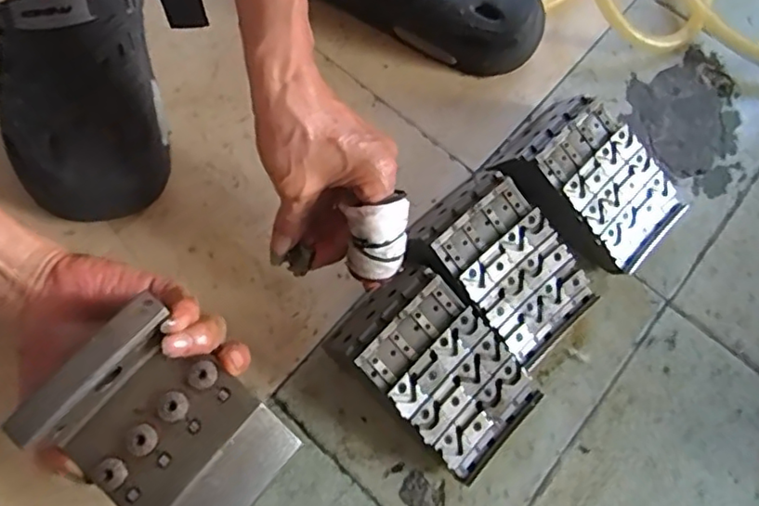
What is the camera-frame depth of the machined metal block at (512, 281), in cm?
44.0
